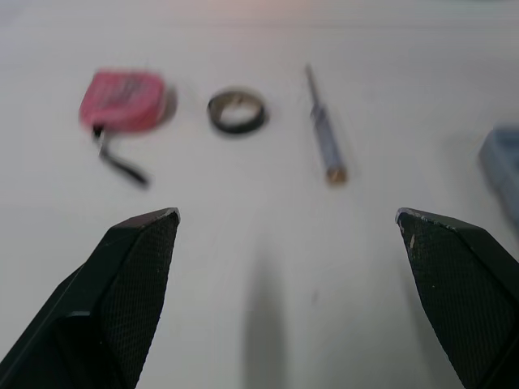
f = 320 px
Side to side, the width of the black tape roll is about 44 millimetres.
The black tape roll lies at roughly 254 millimetres from the camera.
